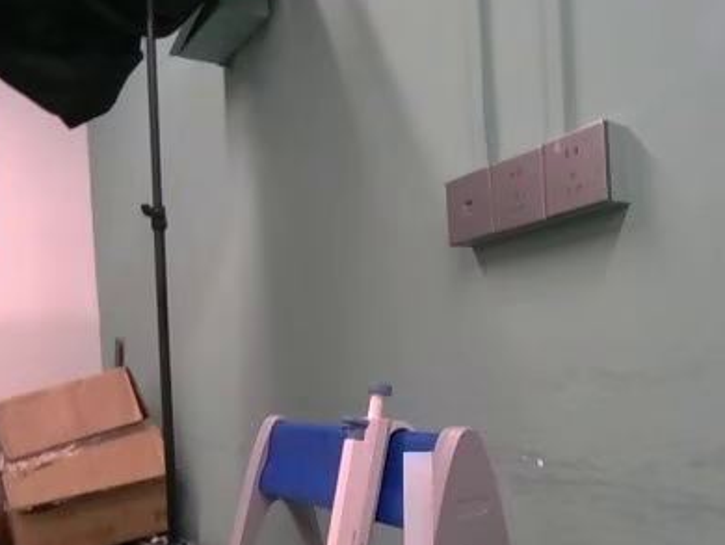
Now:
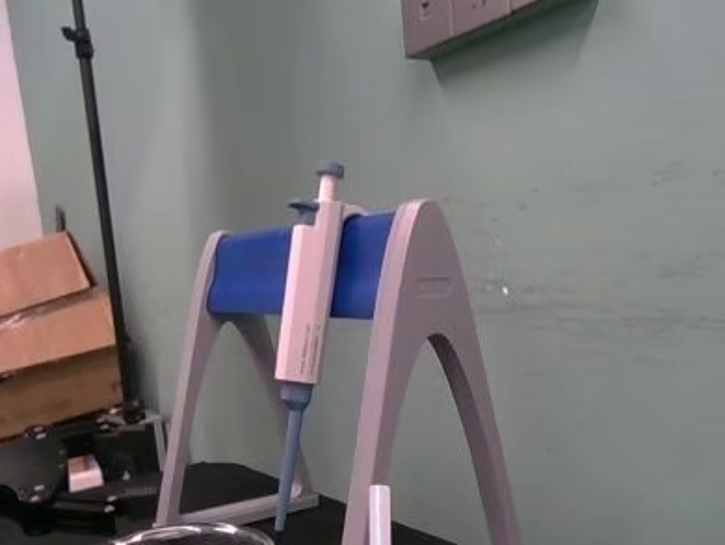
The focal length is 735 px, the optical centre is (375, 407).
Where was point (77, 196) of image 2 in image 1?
[136, 329]
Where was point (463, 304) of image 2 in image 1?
[498, 519]
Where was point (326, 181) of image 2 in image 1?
[375, 399]
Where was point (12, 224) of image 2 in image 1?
[73, 351]
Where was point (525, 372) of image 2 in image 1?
[559, 543]
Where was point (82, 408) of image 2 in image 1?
[126, 535]
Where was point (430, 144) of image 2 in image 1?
[471, 321]
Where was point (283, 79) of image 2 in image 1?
[336, 249]
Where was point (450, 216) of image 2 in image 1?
[489, 388]
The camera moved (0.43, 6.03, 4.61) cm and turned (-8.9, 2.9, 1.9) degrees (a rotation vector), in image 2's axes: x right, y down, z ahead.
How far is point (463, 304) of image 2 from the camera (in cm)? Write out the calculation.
In image 1: (498, 519)
Lens distortion: small
With the camera's turn undone = (498, 519) rotated by (8.9, -2.9, -1.9) degrees = (461, 400)
Disparity in y = 400 - 304 = 96 px
Pixels from centre = 400 - 407 = -7 px
Depth = (focal length · move down - pixels from centre · move ahead) / disparity = (735 · 6.03 - (-7) · 4.61) / 96 = (4432.05 - (-32.27)) / 96 = 4464.32 / 96 = 46.5 cm
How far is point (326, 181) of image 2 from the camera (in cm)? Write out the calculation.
In image 1: (375, 399)
Lens distortion: small
With the camera's turn undone = (375, 399) rotated by (8.9, -2.9, -1.9) degrees = (335, 284)
Disparity in y = 284 - 181 = 103 px
Pixels from centre = 284 - 407 = -123 px
Depth = (focal length · move down - pixels from centre · move ahead) / disparity = (735 · 6.03 - (-123) · 4.61) / 103 = (4432.05 - (-567.03)) / 103 = 4999.08 / 103 = 48.5 cm
